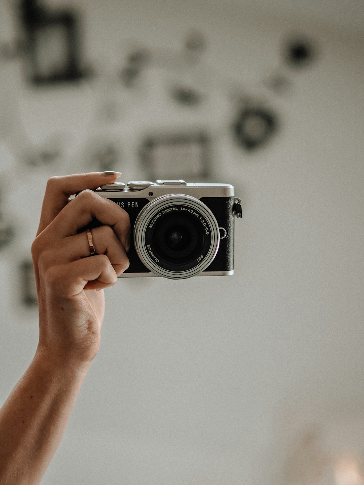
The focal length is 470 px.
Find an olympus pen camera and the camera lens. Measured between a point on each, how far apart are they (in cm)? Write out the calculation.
Olympus pen camera: at (177, 226), depth ~ 34.5 cm
Camera lens: at (177, 235), depth ~ 34.6 cm
Gap across the image ~ 0.7 cm
Depth gap = 34.6 - 34.5 = 0.1 cm
Straight-line distance = sqrt(gap across the image**2 + depth gap**2) = sqrt(0.7**2 + 0.1**2) = 0.7 cm
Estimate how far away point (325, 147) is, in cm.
46.8
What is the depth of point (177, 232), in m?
0.35
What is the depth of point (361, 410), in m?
0.50
